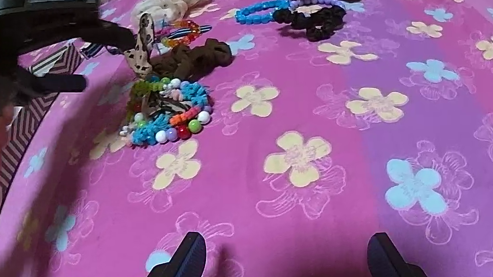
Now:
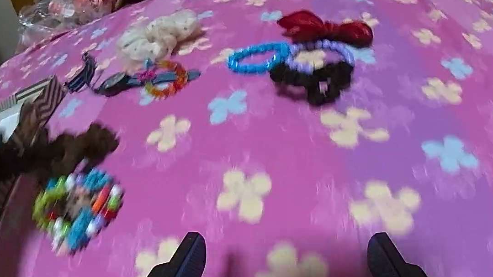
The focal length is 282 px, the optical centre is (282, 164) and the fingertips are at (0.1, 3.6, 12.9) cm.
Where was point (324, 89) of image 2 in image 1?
[320, 29]
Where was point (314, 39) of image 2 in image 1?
out of view
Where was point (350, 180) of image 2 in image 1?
[346, 88]
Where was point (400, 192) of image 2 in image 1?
[390, 94]
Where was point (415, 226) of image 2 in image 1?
[405, 117]
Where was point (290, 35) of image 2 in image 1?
out of view
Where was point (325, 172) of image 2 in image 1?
[324, 82]
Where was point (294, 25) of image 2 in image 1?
out of view
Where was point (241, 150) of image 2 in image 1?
[252, 71]
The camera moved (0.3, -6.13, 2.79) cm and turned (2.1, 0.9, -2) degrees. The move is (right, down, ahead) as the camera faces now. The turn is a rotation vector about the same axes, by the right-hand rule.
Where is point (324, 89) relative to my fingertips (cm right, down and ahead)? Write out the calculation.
Match in image 1: (320, 29)
Lens distortion: too large to triangulate
Depth ≈ 23.6 cm
Right of the camera ≈ 3.7 cm
Down from the camera ≈ -6.5 cm
Offset = (right, down, depth) − fingertips = (3.7, -6.5, 23.6) − (0.1, 3.6, 12.9) = (3.6, -10.1, 10.7) cm
Would closing now pinch that exact spot? no
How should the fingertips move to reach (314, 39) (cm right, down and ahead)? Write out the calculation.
Match in image 1: out of view, so can't triangulate
Depth ≈ 28.6 cm
Right of the camera ≈ 3.5 cm
Down from the camera ≈ -13.8 cm
Offset = (right, down, depth) − fingertips = (3.5, -13.8, 28.6) − (0.1, 3.6, 12.9) = (3.4, -17.4, 15.7) cm
Would closing now pinch that exact spot? no
